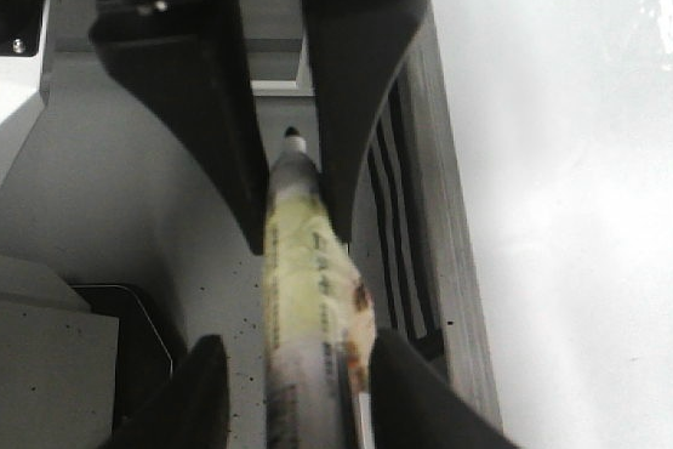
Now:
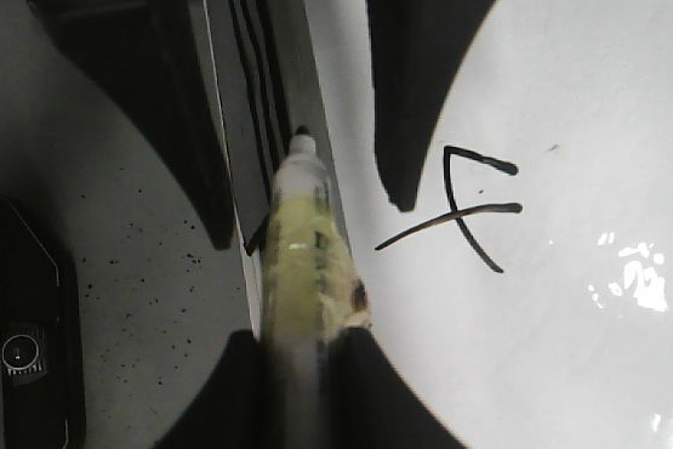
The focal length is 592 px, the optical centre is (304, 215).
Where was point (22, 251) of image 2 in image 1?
[141, 344]
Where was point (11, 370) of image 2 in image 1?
out of view
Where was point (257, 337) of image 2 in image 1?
on the gripper
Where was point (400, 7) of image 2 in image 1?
moved
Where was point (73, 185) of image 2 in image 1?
[194, 276]
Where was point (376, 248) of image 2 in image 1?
out of view
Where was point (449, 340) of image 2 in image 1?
out of view
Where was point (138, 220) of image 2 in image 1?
[252, 316]
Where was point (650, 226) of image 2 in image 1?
out of view
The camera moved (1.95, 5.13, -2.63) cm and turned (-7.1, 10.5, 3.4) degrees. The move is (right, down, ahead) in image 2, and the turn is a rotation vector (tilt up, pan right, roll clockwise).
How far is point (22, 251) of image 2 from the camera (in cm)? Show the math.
Same point in image 1: (141, 344)
Lens distortion: small
Without the rotation = (141, 344) rotated by (7.1, -10.5, -3.4) degrees = (28, 288)
Disparity in y = 288 - 251 = 37 px
Pixels from centre = 288 - 215 = 73 px
Depth = (focal length × move down - pixels from centre × move ahead) / disparity = (592 × 5.13 - 73 × (-2.63)) / 37 = (3036.96 - (-191.99)) / 37 = 3228.95 / 37 = 87.3 cm
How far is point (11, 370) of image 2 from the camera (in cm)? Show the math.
Same point in image 1: out of view, so can't triangulate
Estimated depth ≈ 79.4 cm
